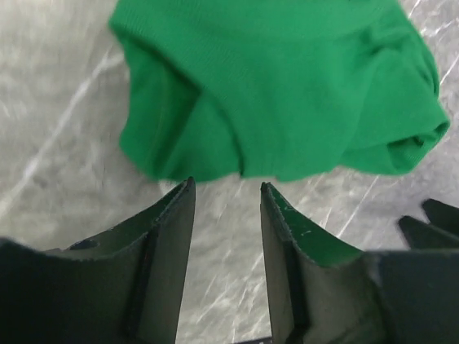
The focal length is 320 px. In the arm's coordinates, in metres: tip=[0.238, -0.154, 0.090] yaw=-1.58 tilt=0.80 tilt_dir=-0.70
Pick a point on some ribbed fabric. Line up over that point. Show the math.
Ribbed fabric: pixel (294, 78)
Spot straight below the gripper: (183, 158)
Error right in the picture ≈ 0.059 m
Error up in the picture ≈ 0.047 m
Picture right, in the arm's axes = (cos(yaw), sin(yaw)) = (cos(-1.58), sin(-1.58)) = (-0.009, -1.000)
Picture up, in the arm's axes = (-sin(yaw), cos(yaw)) = (1.000, -0.009)
Move = error right · picture right + error up · picture up = 0.059 · (-0.009, -1.000) + 0.047 · (1.000, -0.009) = (0.046, -0.059) m
New position = tip + move = (0.238, -0.154) + (0.046, -0.059) = (0.284, -0.213) m
Distance to move = √(0.046² + (-0.059)²) = 0.075 m
Lined up before moving (within 0.02 m)? 0.075 ≥ 0.02, so no
